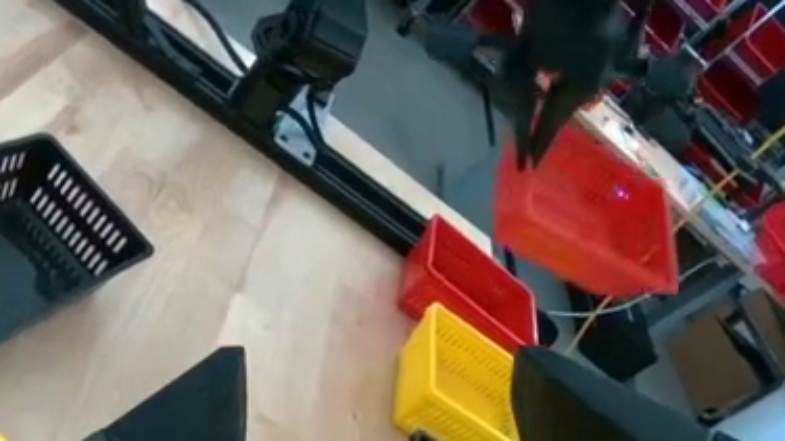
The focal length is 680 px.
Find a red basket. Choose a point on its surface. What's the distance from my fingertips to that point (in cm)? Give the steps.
Where the fingertips would meet: at (381, 371), depth ~ 10.9 cm
Red basket: at (583, 207), depth ~ 55.1 cm
Ahead = object depth - fingertip depth = 55.1 - 10.9 = 44.2 cm
Right of the fingertips ~ 20.8 cm
Down from the fingertips ~ -5.8 cm
Straight-line distance = sqrt(ahead**2 + right**2 + down**2) = sqrt(44.2**2 + 20.8**2 + (-5.8)**2) = 49.2 cm
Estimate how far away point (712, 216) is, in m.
2.520
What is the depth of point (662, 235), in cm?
54.1
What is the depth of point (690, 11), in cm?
405.3
